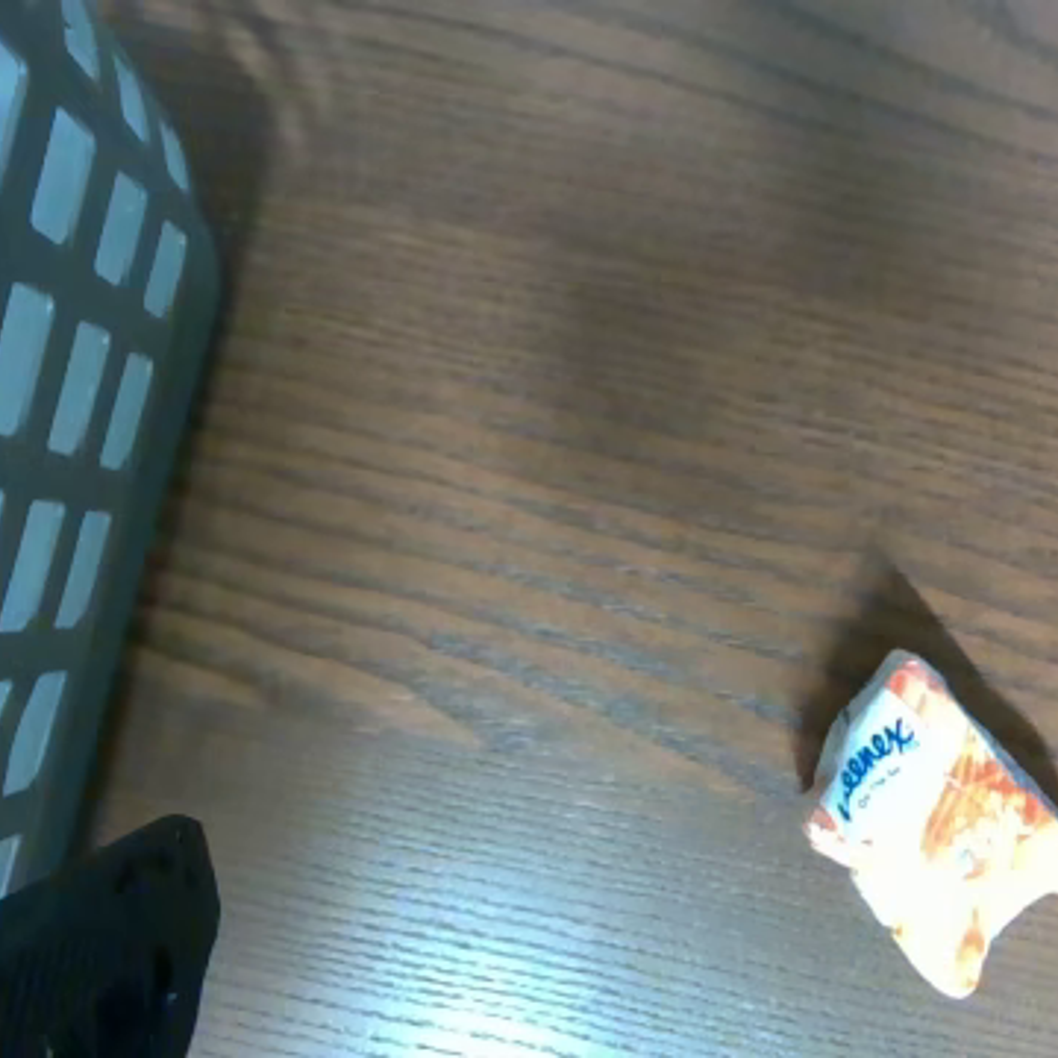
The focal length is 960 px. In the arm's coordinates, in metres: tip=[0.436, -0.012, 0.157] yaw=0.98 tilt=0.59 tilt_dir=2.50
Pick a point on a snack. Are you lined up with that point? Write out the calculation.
Snack: pixel (950, 839)
Going straight down, the gripper lands at: (642, 737)
Offset right in the image ≈ 0.068 m
Offset up in the image ≈ -0.019 m
Image right, in the arm's axes = (cos(yaw), sin(yaw)) = (cos(0.98), sin(0.98)) = (0.557, 0.830)
Image up, in the arm's axes = (-sin(yaw), cos(yaw)) = (-0.830, 0.557)
Move = offset right × image right + offset up × image up = 0.068 × (0.557, 0.830) + (-0.019) × (-0.830, 0.557) = (0.054, 0.046) m
Goal = tip + move = (0.436, -0.012) + (0.054, 0.046) = (0.490, 0.034) m
Length of the move = √(0.054² + 0.046²) = 0.071 m
Lined up (within 0.02 m)? 0.071 ≥ 0.02, so no
